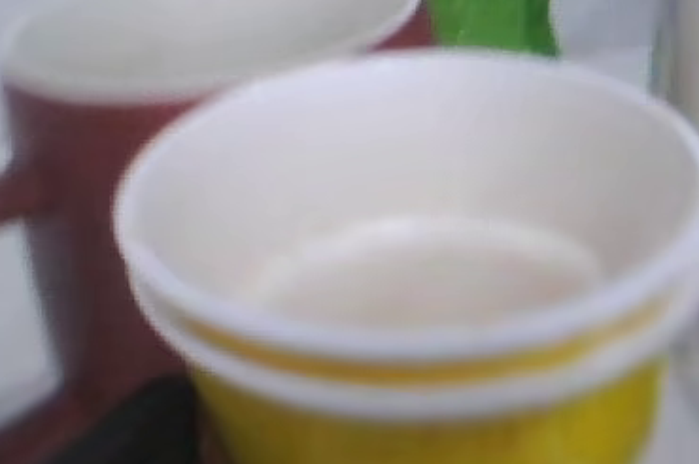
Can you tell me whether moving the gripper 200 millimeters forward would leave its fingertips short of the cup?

No.

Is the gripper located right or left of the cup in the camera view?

Right.

